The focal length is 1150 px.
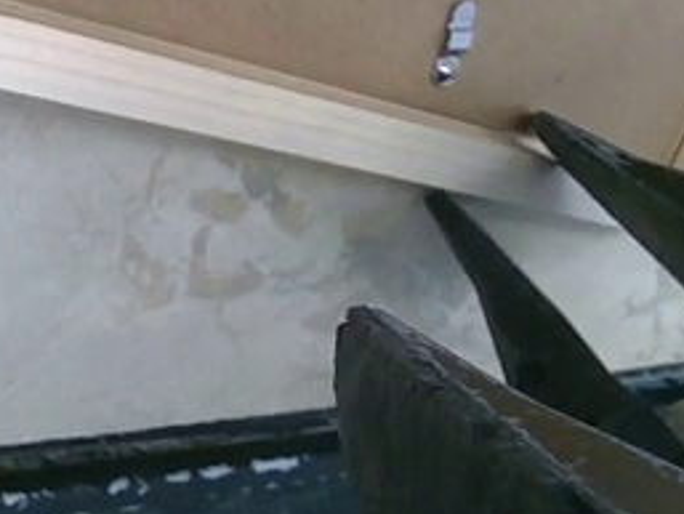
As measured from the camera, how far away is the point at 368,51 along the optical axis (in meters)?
0.301

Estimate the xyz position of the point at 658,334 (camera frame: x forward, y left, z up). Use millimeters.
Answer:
(466, -112, -27)

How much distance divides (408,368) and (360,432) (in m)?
0.018

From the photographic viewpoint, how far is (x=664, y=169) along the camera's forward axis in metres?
0.298

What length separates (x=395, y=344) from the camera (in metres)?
0.131

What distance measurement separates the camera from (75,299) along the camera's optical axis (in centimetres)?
27.6

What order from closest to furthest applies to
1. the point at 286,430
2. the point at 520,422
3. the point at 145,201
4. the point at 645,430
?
the point at 520,422
the point at 645,430
the point at 145,201
the point at 286,430

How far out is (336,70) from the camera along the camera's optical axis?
0.297 metres

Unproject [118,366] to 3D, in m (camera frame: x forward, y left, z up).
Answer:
(0.295, 0.058, -0.028)

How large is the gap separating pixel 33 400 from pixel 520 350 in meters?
0.117

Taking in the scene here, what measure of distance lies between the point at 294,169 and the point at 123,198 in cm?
5.3

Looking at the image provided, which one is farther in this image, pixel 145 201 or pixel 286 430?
pixel 286 430

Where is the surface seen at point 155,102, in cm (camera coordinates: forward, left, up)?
(25.5, 4.2, 3.5)

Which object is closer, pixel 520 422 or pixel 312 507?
pixel 520 422

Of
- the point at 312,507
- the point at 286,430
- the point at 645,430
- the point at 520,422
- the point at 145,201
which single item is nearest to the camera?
the point at 520,422

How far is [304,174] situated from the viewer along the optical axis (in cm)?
30.8

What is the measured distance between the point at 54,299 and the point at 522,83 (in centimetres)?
15.1

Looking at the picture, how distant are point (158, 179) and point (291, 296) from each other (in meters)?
0.065

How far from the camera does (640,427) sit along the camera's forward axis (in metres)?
0.252

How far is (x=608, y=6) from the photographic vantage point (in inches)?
13.93

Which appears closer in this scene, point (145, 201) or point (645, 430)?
point (645, 430)

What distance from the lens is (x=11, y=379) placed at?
0.274 meters

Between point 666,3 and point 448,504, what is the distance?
28.8 cm
